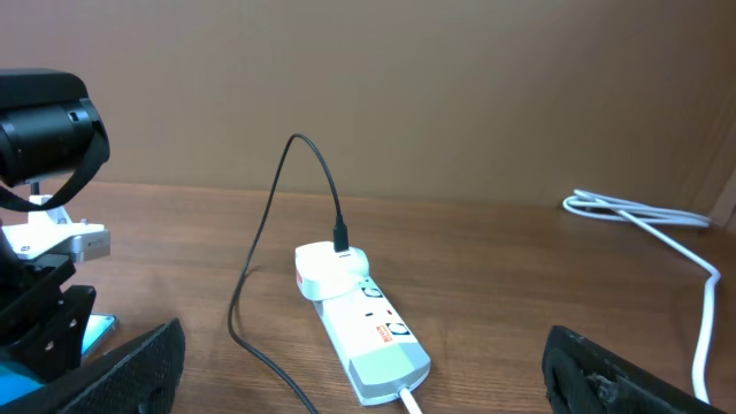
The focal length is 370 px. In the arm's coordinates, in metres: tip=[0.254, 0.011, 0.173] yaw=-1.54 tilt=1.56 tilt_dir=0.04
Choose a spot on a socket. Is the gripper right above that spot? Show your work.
Socket: at (362, 334)
Where the gripper would land: below the picture
Error right in the picture: about 0.005 m
Error up in the picture: about 0.169 m
Picture right, in the arm's axes = (cos(yaw), sin(yaw)) = (cos(-1.54), sin(-1.54)) = (0.031, -1.000)
Picture up, in the arm's axes = (-sin(yaw), cos(yaw)) = (1.000, 0.031)
Move = error right * picture right + error up * picture up = 0.005 * (0.031, -1.000) + 0.169 * (1.000, 0.031) = (0.169, 0.000) m
New position = tip + move = (0.254, 0.011) + (0.169, 0.000) = (0.423, 0.011) m
Length of the move = sqrt(0.169^2 + 0.000^2) = 0.169 m
Lined up (within 0.02 m)? 0.169 >= 0.02, so no
